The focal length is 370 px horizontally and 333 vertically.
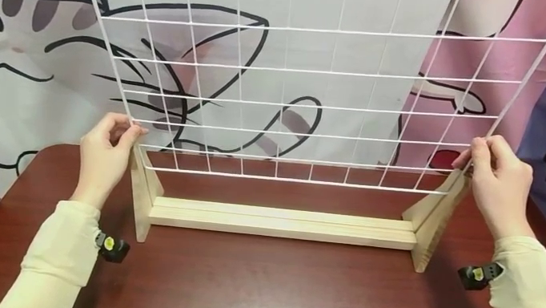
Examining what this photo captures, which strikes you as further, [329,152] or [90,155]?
[329,152]

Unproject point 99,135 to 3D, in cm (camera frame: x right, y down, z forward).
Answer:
(-21.7, -2.5, 45.5)

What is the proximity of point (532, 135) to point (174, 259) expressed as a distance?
668 millimetres

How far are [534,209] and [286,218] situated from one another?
485mm

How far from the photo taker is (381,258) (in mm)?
618

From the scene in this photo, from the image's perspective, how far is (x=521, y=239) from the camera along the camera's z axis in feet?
1.404

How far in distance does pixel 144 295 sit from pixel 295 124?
41.8cm

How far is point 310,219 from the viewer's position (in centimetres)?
63.3

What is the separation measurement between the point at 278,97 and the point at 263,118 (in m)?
0.067

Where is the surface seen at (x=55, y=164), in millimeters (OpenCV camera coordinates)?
(-450, 24, 747)

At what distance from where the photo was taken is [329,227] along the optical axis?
0.629 m

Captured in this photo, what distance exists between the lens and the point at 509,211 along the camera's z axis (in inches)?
17.36

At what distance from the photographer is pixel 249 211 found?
2.075 feet

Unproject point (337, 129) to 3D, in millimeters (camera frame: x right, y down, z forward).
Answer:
(120, -51, 715)

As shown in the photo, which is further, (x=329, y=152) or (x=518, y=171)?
(x=329, y=152)

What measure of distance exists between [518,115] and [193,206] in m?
0.600

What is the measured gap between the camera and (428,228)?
1.917 ft

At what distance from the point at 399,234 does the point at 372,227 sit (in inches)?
1.79

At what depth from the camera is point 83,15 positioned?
1.905ft

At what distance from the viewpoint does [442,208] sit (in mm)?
554
